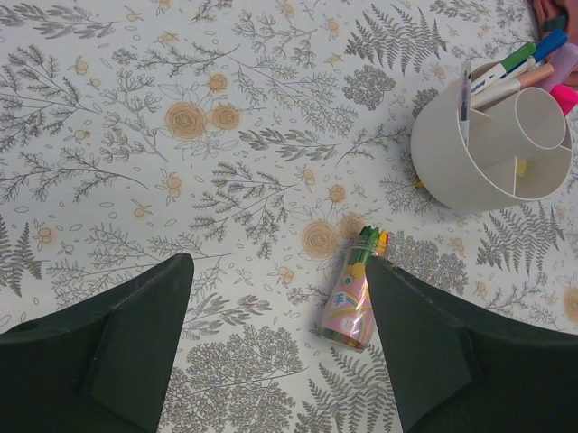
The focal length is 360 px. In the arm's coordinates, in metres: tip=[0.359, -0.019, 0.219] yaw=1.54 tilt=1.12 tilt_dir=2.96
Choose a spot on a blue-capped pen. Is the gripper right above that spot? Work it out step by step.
Blue-capped pen: at (556, 38)
Where the gripper would land: (217, 283)
Offset right in the picture ≈ 0.297 m
Offset up in the picture ≈ 0.230 m
Picture right, in the arm's axes = (cos(yaw), sin(yaw)) = (cos(1.54), sin(1.54)) = (0.031, 1.000)
Picture up, in the arm's axes = (-sin(yaw), cos(yaw)) = (-1.000, 0.031)
Move = offset right × picture right + offset up × picture up = 0.297 × (0.031, 1.000) + 0.230 × (-1.000, 0.031) = (-0.221, 0.304) m
Goal = tip + move = (0.359, -0.019) + (-0.221, 0.304) = (0.138, 0.285) m
Distance to move = √((-0.221)² + 0.304²) = 0.376 m
Lined up (within 0.02 m)? 0.376 ≥ 0.02, so no
